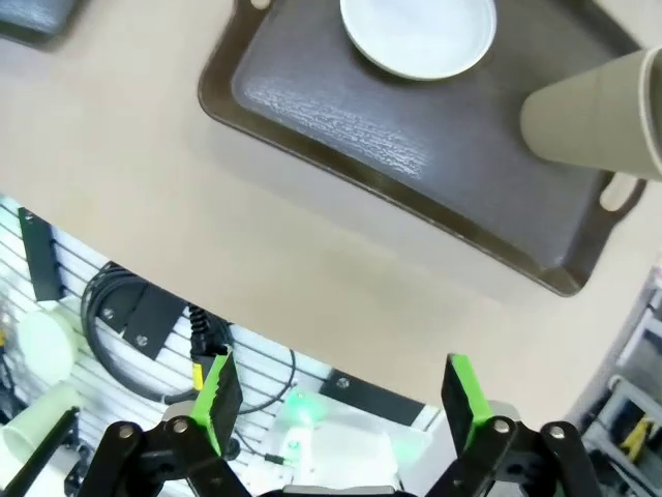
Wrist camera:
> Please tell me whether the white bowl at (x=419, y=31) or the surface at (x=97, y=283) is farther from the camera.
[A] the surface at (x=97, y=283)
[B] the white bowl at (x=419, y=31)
[A]
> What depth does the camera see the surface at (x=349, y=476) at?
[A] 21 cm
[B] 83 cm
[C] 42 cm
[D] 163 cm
[C]
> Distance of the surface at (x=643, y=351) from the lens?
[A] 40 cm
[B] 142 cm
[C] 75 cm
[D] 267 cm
[B]
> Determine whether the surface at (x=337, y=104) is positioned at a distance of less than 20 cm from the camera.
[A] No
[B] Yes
[A]
